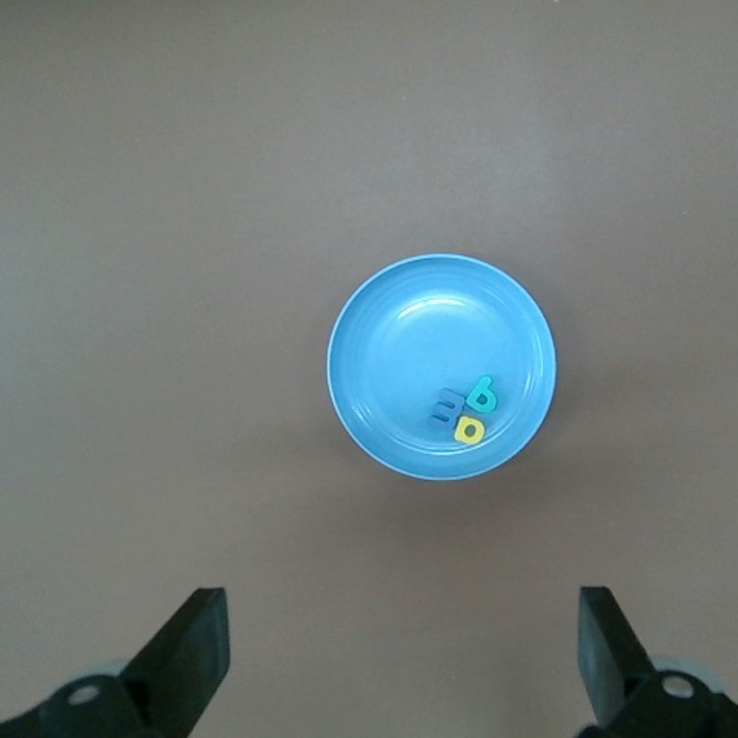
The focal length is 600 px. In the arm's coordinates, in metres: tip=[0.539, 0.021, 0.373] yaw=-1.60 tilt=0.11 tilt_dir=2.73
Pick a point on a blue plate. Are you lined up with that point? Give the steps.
Blue plate: at (440, 346)
Where the gripper would land: (448, 365)
Error right in the picture ≈ -0.007 m
Error up in the picture ≈ 0.017 m
Picture right, in the arm's axes = (cos(yaw), sin(yaw)) = (cos(-1.60), sin(-1.60)) = (-0.029, -1.000)
Picture up, in the arm's axes = (-sin(yaw), cos(yaw)) = (1.000, -0.029)
Move = error right * picture right + error up * picture up = -0.007 * (-0.029, -1.000) + 0.017 * (1.000, -0.029) = (0.017, 0.007) m
Target = tip + move = (0.539, 0.021) + (0.017, 0.007) = (0.556, 0.028) m
Length of the move = sqrt(0.017^2 + 0.007^2) = 0.018 m
Lined up (within 0.02 m)? 0.018 < 0.02, so yes
